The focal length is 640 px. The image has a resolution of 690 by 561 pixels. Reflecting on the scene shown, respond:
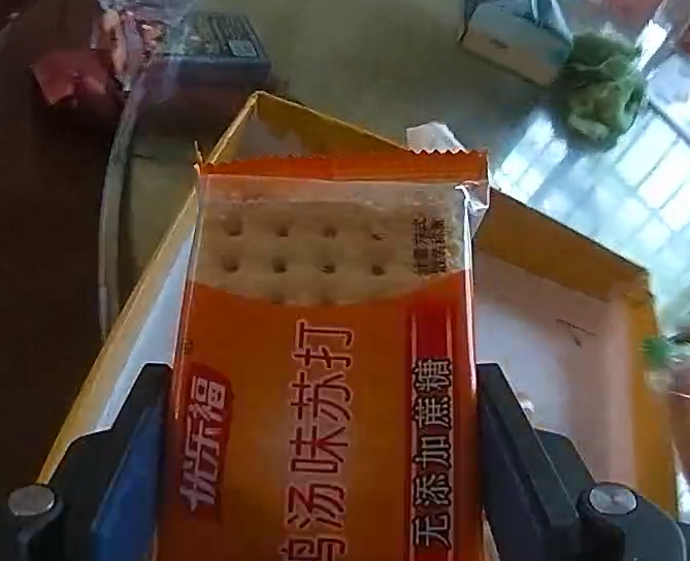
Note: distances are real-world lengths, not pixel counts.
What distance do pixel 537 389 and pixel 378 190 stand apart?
196 millimetres

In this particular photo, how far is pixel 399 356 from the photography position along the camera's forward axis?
105mm

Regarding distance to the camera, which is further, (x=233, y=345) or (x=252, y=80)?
(x=252, y=80)

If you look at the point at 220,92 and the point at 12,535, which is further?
the point at 220,92

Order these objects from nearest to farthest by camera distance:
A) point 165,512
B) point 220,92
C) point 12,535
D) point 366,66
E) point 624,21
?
1. point 12,535
2. point 165,512
3. point 220,92
4. point 366,66
5. point 624,21

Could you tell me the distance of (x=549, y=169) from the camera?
423 mm

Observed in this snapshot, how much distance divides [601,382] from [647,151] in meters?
0.295

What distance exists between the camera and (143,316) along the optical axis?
20.5cm

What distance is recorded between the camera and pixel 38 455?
215 mm

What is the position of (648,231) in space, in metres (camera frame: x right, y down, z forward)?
(0.223, -0.031, 0.430)

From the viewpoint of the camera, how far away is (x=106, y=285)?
0.809 feet

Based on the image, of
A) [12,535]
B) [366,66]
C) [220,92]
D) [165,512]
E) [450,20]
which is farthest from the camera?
[450,20]

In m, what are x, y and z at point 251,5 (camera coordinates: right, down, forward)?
(-0.064, -0.189, 0.406)

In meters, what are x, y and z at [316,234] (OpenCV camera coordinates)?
(-0.005, -0.008, 0.114)

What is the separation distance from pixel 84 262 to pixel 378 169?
0.640 ft

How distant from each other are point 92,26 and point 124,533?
378mm

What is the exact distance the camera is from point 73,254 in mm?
272

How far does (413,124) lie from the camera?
39.1cm

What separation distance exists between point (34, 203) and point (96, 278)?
0.055 m

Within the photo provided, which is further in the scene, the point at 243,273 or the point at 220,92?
the point at 220,92

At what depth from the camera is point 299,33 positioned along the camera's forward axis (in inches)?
15.91

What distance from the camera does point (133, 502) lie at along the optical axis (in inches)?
3.28

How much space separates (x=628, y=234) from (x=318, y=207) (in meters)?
0.364
